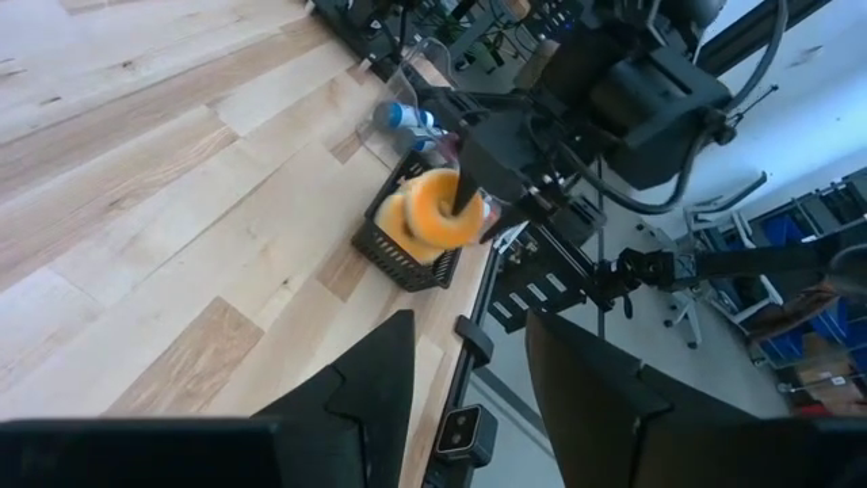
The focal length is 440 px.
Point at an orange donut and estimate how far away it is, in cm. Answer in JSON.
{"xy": [447, 231], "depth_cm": 42.7}
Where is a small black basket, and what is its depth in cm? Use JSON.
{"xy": [416, 277], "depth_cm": 45.4}
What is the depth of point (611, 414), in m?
0.066
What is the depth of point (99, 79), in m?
0.354
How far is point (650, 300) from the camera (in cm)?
365.8
